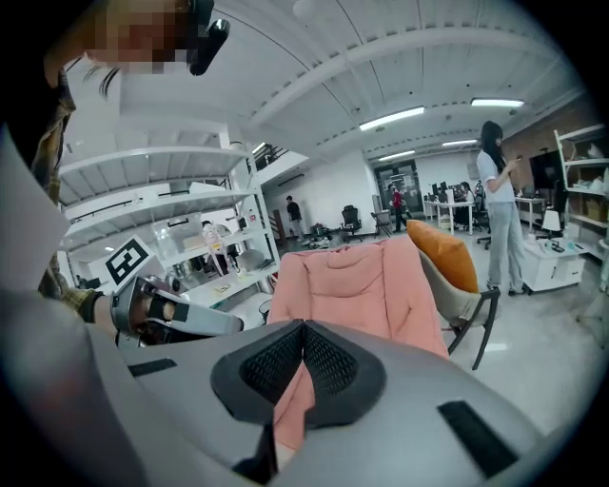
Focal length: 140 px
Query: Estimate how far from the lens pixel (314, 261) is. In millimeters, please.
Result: around 703 mm
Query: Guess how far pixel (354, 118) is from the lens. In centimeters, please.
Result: around 232.6 cm
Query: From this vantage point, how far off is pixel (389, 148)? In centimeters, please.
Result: around 383.2 cm
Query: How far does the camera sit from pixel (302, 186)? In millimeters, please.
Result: around 5052 mm
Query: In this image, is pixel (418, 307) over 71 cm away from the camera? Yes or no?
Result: no
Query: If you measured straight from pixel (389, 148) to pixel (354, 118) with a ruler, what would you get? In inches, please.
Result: around 94.9 in
